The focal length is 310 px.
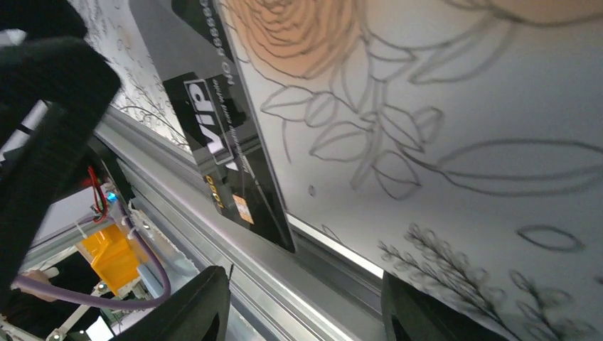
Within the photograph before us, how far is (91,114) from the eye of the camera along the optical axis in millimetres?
78

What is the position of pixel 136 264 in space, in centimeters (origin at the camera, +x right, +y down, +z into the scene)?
(-39.2, 21.5, 71.2)

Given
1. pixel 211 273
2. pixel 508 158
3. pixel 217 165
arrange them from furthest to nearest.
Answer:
pixel 217 165, pixel 211 273, pixel 508 158

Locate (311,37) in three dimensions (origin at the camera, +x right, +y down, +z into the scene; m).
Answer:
(0.001, -0.024, 0.054)

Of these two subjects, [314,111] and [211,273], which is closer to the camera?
[314,111]

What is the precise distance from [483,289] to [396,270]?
0.018m

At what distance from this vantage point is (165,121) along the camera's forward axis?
0.432 ft

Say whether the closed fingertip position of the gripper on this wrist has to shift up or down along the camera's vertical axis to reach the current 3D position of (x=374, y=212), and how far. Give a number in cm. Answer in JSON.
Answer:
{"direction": "up", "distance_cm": 2.6}

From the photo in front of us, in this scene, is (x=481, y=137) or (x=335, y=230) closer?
(x=481, y=137)

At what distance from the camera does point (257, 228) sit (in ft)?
0.368

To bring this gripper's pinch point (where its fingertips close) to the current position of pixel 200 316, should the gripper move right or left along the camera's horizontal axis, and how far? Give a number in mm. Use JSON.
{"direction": "left", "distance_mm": 26}

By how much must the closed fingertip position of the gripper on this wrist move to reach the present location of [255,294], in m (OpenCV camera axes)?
(-0.025, 0.025, 0.053)

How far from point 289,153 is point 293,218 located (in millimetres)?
24

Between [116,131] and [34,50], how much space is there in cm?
20.9

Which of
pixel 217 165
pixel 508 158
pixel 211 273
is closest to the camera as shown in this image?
pixel 508 158

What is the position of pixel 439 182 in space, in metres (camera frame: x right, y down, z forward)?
(0.022, 0.002, 0.049)

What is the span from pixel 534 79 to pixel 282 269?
0.104 meters

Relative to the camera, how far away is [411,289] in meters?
0.071

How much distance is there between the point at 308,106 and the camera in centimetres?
6.3

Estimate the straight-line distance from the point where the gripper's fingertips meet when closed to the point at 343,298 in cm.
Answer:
1.6

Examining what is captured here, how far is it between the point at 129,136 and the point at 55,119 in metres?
0.180

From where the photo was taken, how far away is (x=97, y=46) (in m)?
0.152

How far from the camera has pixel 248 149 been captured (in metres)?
0.089

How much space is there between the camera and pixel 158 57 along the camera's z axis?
10.5 centimetres

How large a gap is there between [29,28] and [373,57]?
0.098 m

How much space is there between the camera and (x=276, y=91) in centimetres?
6.8
